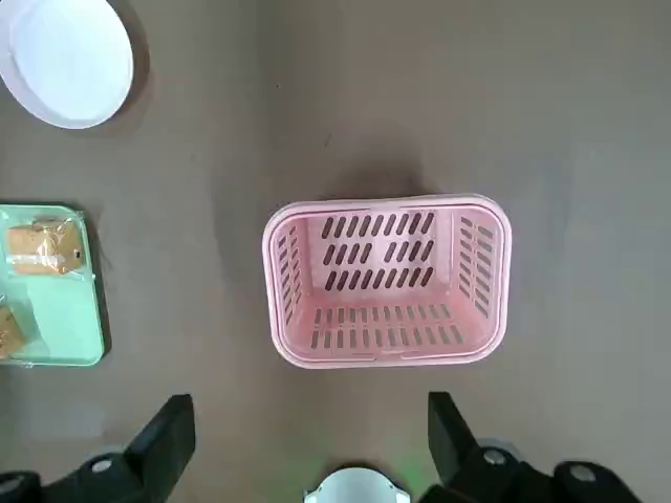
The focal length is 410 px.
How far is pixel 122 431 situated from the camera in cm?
70.7

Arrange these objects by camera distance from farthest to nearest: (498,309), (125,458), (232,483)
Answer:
1. (232,483)
2. (498,309)
3. (125,458)

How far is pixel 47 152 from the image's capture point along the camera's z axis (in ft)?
1.905

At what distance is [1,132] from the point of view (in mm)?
576

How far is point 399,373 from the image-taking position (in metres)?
0.654

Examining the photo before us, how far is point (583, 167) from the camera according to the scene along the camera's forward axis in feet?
1.826

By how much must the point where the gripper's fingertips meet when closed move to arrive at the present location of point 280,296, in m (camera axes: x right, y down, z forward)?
(-0.057, -0.005, 0.319)

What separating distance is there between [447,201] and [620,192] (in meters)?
0.319

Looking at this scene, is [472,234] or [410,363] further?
[472,234]

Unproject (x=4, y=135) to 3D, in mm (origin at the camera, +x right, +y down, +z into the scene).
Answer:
(-475, -168, 577)

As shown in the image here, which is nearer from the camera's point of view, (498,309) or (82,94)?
(498,309)

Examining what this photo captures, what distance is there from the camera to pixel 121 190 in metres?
0.592

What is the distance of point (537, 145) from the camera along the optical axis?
55.1 cm

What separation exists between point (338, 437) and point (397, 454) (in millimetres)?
108

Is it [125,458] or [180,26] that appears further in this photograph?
[180,26]

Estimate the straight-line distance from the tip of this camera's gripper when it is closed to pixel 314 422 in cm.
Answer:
58.0

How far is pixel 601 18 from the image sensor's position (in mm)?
507

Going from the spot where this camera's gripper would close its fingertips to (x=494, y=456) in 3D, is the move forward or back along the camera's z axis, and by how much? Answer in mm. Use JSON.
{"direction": "back", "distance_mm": 60}

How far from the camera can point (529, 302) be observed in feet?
2.010

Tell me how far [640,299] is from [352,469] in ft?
1.760

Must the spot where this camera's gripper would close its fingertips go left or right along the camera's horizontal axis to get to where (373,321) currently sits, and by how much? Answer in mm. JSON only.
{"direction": "right", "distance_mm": 60}

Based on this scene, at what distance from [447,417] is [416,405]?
0.595m

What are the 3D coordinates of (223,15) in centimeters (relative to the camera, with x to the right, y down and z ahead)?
(-14.7, -31.0, 52.3)

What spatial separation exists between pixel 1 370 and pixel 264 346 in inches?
17.96

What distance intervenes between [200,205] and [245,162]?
94 mm

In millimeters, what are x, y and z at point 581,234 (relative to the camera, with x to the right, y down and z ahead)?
(353, -28, 582)

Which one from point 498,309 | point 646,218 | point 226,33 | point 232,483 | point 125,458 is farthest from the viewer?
point 232,483
